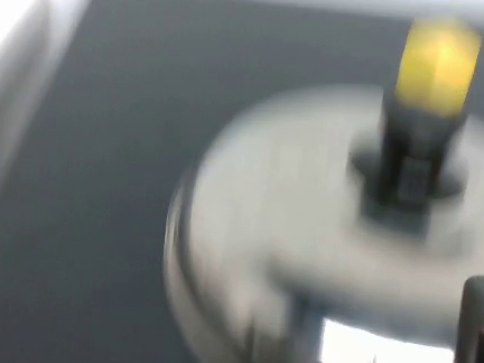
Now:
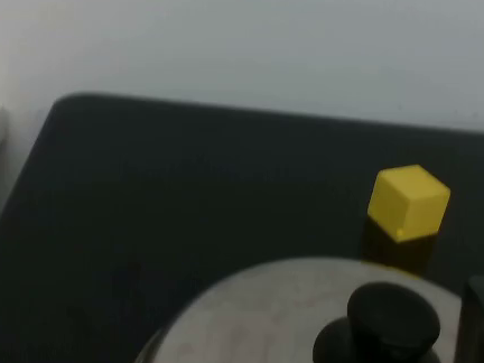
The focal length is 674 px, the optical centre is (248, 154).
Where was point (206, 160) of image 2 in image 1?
[240, 43]
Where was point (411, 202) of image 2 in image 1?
[438, 71]
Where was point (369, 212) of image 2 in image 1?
[396, 88]
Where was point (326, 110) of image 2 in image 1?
[356, 7]
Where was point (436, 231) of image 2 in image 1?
[461, 105]
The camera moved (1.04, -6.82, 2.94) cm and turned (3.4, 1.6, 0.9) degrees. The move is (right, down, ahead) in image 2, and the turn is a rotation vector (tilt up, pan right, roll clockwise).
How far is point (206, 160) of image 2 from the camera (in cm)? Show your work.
Match in image 1: (240, 43)
Lens distortion: small
Without the rotation = (240, 43) rotated by (-3.4, -1.6, -0.9) degrees = (220, 84)
Shift in y = 84 - 160 = -76 px
Pixels from centre = 84 - 154 = -70 px
Depth = (focal length * move down - pixels from centre * move ahead) / shift = (674 * (-6.82) - (-70) * 2.94) / (-76) = (-4596.68 - (-205.8)) / (-76) = -4390.88 / (-76) = 57.8 cm
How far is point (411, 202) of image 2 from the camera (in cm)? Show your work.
Match in image 1: (438, 71)
Lens distortion: small
Without the rotation = (438, 71) rotated by (-3.4, -1.6, -0.9) degrees = (416, 109)
Shift in y = 109 - 202 = -93 px
Pixels from centre = 109 - 154 = -45 px
Depth = (focal length * move down - pixels from centre * move ahead) / shift = (674 * (-6.82) - (-45) * 2.94) / (-93) = (-4596.68 - (-132.3)) / (-93) = -4464.38 / (-93) = 48.0 cm
